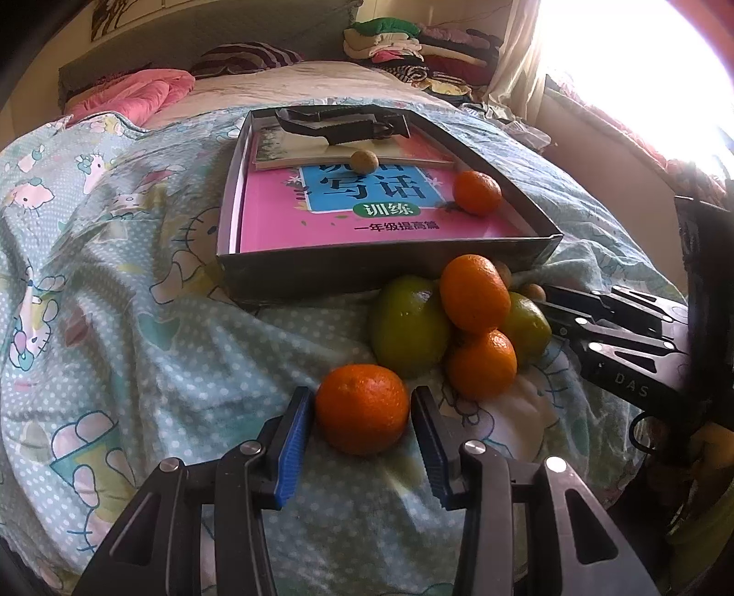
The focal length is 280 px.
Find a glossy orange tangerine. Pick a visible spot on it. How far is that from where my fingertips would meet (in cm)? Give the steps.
Where the fingertips would meet: at (363, 393), depth ≈ 13.1 cm
Glossy orange tangerine: at (362, 415), depth ≈ 9.5 cm
Forward = object depth - fingertip depth = 9.5 - 13.1 = -3.6 cm
Right of the fingertips ≈ 0.0 cm
Down from the fingertips ≈ -0.1 cm
Distance = sqrt(forward^2 + right^2 + down^2) = sqrt((-3.6)^2 + 0.0^2 + (-0.1)^2) = 3.6 cm
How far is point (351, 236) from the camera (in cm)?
17.4
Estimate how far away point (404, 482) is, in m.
0.105
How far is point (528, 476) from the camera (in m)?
0.064
